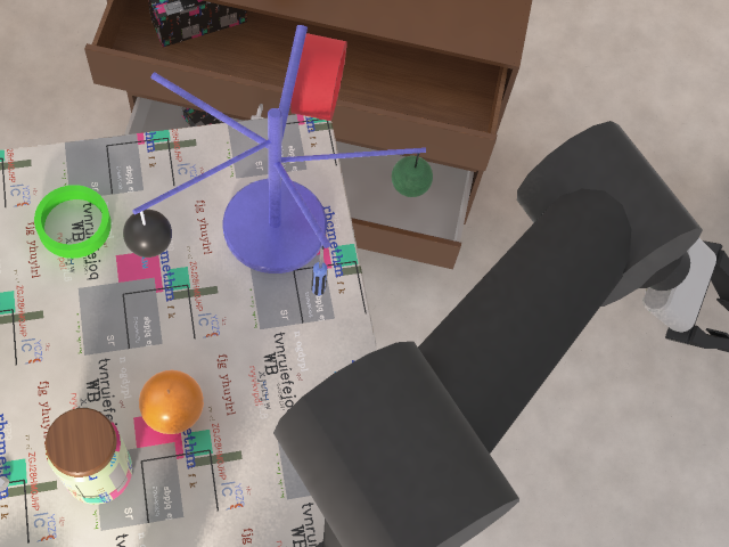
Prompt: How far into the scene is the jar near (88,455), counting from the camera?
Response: It's roughly 1.20 m from the lens.

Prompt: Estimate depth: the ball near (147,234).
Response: Roughly 1.19 m from the viewpoint.

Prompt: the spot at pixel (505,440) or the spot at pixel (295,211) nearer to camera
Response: The spot at pixel (295,211).

